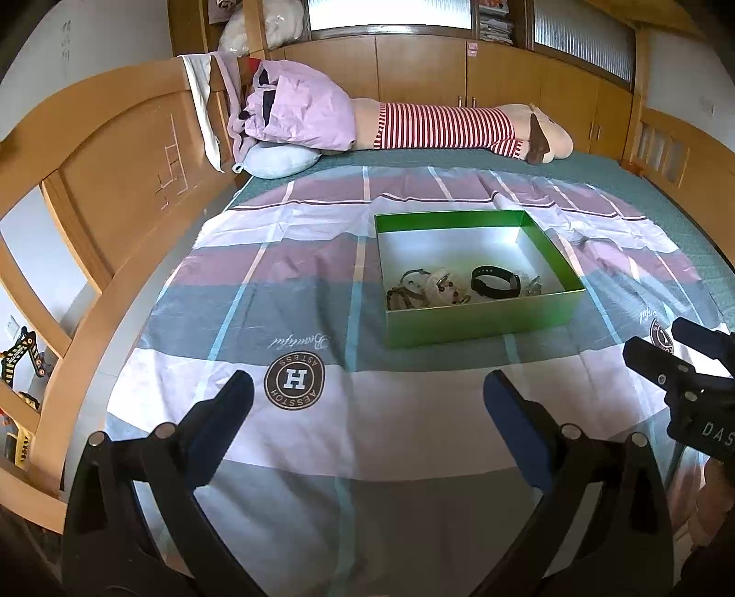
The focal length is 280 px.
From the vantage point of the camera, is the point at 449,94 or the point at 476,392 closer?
the point at 476,392

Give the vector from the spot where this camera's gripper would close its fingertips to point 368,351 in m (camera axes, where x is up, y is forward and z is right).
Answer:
(-0.039, 0.217, 0.002)

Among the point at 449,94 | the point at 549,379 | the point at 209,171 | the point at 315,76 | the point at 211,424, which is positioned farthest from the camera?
the point at 449,94

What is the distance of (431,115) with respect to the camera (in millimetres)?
863

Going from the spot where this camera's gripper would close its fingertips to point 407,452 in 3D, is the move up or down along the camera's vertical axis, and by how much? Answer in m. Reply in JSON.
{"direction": "down", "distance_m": 0.129}

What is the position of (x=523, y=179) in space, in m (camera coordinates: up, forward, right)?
(0.333, 0.699, 0.463)

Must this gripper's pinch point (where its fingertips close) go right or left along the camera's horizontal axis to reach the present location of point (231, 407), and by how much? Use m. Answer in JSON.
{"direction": "left", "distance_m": 0.049}

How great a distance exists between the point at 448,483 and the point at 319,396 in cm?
17.3

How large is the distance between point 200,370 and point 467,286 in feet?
1.344

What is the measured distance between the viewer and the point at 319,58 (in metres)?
0.858

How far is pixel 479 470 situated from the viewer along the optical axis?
9.01 inches

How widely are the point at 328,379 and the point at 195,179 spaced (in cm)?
61.8

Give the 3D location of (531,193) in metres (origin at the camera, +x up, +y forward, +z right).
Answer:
(0.268, 0.640, 0.444)

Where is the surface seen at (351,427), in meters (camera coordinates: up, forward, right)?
(-0.145, 0.278, -0.017)

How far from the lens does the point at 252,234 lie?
0.564 meters

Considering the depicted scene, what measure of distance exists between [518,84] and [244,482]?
5.021ft

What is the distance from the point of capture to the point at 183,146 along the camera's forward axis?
520 mm

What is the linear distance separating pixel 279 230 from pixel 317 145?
34.1cm

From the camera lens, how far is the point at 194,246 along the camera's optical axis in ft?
1.839

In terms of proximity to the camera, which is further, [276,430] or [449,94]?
[449,94]

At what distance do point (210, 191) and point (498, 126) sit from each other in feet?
3.243

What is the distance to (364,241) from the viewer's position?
511mm

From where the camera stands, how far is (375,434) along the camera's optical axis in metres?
0.271

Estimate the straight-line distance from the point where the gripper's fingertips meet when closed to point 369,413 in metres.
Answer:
0.186

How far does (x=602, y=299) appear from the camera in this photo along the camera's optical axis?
0.365 metres

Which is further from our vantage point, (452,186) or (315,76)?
(315,76)

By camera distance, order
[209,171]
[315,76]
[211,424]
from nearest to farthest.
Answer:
[211,424], [209,171], [315,76]
